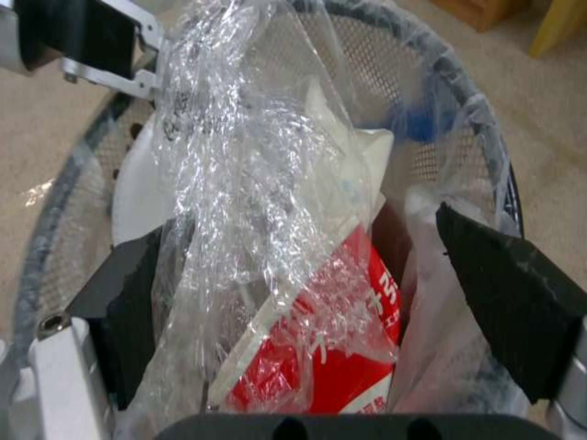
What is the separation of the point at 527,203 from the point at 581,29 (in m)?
0.765

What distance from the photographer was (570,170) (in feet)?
2.222

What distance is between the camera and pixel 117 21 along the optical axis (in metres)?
0.157

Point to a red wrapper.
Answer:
[348,354]

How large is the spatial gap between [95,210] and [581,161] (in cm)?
95.1

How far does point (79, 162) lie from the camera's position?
0.569 ft

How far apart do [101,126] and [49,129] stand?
794 millimetres

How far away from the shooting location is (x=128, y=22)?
0.161m

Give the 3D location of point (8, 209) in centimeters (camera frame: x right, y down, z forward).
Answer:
(-60.8, -1.9, 62.9)

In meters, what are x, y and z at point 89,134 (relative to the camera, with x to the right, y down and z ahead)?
(-0.124, -0.040, 0.179)

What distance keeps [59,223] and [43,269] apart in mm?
20

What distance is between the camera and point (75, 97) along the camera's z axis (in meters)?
0.839

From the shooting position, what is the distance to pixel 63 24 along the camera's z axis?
0.148 meters

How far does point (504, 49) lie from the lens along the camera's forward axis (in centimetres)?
94.1

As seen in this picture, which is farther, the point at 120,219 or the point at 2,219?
the point at 2,219

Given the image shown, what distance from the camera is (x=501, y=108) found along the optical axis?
790 millimetres

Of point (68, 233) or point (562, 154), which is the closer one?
point (68, 233)

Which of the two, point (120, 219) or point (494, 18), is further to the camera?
point (494, 18)
